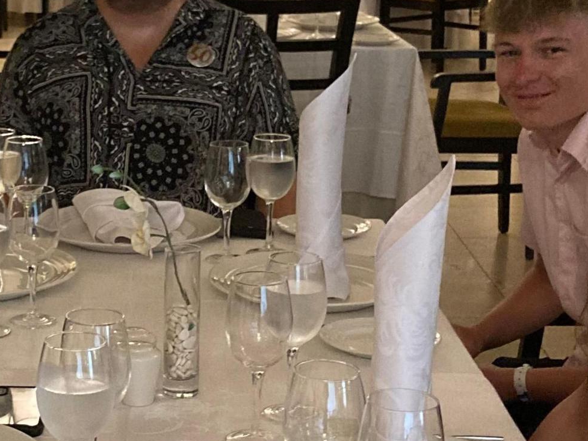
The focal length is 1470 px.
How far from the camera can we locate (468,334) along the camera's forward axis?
101 inches

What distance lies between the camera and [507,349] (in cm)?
406

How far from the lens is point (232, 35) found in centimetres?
331

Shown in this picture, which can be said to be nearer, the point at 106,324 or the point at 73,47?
the point at 106,324

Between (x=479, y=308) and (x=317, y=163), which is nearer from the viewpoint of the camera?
(x=317, y=163)

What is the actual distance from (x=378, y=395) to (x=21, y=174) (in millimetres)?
1063

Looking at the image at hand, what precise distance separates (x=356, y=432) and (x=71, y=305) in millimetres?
864

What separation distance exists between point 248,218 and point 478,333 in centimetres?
44

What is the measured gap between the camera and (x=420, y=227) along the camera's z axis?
152cm

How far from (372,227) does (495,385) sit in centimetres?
36

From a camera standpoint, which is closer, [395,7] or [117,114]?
[117,114]

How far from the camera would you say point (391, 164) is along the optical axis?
4769 millimetres

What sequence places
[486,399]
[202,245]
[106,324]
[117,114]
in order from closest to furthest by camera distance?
[106,324] → [486,399] → [202,245] → [117,114]

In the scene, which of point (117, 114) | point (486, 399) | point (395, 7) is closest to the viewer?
point (486, 399)

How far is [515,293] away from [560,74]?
396 millimetres

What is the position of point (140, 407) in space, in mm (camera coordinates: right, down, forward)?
(-183, 223, 1742)

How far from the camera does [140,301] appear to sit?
2120 millimetres

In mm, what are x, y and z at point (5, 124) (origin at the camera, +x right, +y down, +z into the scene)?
(-650, -218, 3261)

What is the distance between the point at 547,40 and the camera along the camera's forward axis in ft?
8.76

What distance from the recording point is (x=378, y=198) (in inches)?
191

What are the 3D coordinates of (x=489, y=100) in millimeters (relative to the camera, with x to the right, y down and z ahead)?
(921, -573, 7135)

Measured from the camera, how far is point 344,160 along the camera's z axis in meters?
4.83

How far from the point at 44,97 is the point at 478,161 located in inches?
115
